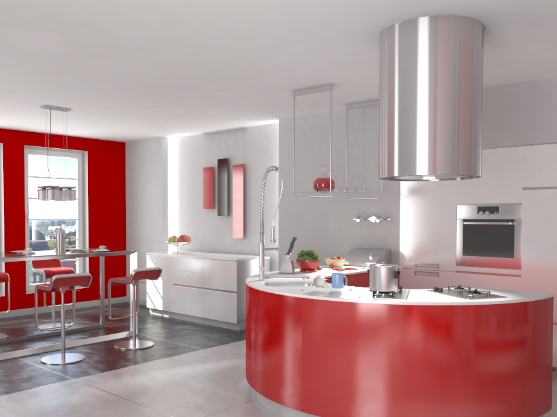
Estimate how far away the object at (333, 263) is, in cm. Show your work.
Edge pixels: (326, 263), (345, 261)
True size ~ 19.3 cm
Size in pixels = sqrt((345 - 326)**2 + (263 - 261)**2) = 19 px
Focal length ~ 570 px
Distance = focal length * true size / size in pixels = 570 * 19.3 / 19 = 579.0 cm
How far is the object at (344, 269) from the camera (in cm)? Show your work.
Edge pixels: (333, 269), (358, 268)
True size ~ 24.3 cm
Size in pixels = sqrt((358 - 333)**2 + (269 - 268)**2) = 25 px
Distance = focal length * true size / size in pixels = 570 * 24.3 / 25 = 554.0 cm
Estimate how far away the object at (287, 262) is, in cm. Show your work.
Edge pixels: (286, 254), (286, 273)
True size ~ 17.4 cm
Size in pixels = 273 - 254 = 19 px
Distance = focal length * true size / size in pixels = 570 * 17.4 / 19 = 522.0 cm
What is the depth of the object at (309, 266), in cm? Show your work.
Edge pixels: (295, 260), (320, 261)
True size ~ 22.9 cm
Size in pixels = sqrt((320 - 295)**2 + (261 - 260)**2) = 25 px
Distance = focal length * true size / size in pixels = 570 * 22.9 / 25 = 522.1 cm
